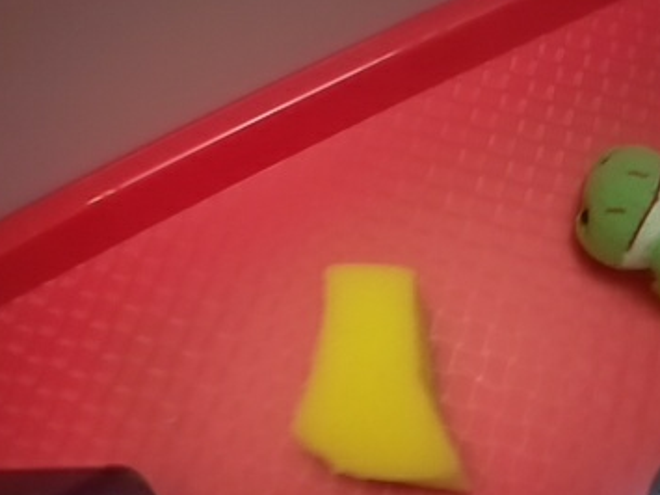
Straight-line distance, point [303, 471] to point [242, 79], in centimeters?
12.6
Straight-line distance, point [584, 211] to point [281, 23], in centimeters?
10.9
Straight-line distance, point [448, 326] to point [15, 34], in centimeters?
14.3
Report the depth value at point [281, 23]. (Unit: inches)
7.6
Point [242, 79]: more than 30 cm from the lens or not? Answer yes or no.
no
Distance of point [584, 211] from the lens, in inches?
7.0
